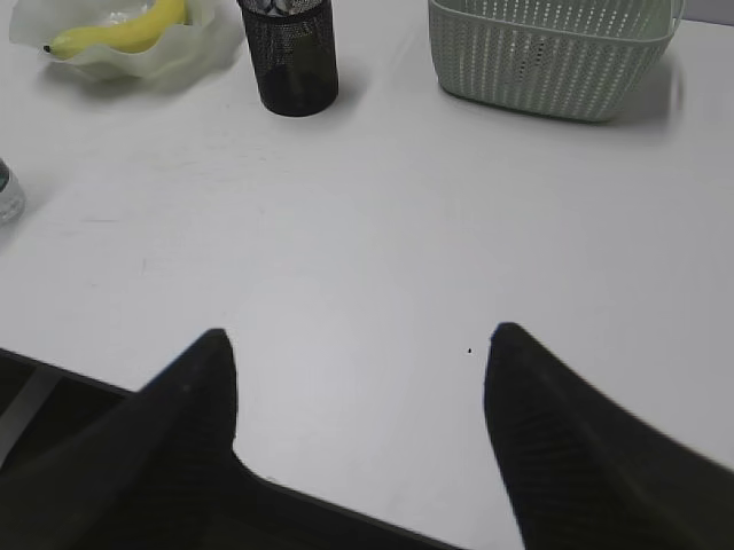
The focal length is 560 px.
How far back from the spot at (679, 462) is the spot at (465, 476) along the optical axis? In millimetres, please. approximately 255 millimetres
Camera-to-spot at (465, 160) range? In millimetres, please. approximately 485 millimetres
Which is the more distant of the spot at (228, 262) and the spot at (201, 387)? the spot at (228, 262)
